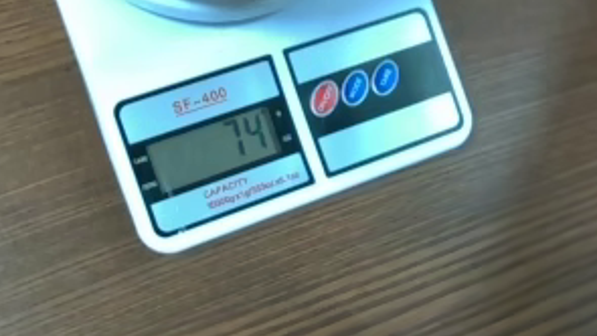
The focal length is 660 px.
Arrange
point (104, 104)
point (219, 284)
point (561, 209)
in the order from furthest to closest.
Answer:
point (561, 209)
point (219, 284)
point (104, 104)

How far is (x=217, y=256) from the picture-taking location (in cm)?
27.0

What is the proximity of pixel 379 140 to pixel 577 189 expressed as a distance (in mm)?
106

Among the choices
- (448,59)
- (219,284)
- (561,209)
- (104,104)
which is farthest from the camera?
(561,209)

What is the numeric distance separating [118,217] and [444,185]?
0.473ft

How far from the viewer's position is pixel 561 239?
313mm

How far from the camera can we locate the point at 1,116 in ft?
0.84

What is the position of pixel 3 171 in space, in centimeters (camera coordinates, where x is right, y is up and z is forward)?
(-11.9, -0.1, 25.3)

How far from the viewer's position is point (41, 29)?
26.6cm

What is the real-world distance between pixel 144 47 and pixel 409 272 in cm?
14.7

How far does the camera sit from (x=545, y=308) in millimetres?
305

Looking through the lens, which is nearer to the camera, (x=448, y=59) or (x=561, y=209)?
(x=448, y=59)

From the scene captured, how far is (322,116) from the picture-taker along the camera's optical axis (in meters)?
0.27

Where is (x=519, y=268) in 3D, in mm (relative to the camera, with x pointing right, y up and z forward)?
(97, -45, 305)

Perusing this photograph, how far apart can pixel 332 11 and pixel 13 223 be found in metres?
0.16

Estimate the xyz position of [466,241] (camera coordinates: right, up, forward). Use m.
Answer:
(0.073, -0.033, 0.301)

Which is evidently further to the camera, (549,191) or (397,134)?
(549,191)

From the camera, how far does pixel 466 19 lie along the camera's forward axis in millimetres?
322

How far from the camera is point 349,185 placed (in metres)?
0.27

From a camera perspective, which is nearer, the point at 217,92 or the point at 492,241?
the point at 217,92

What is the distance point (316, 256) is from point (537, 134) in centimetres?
12.2

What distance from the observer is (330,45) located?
27.6cm
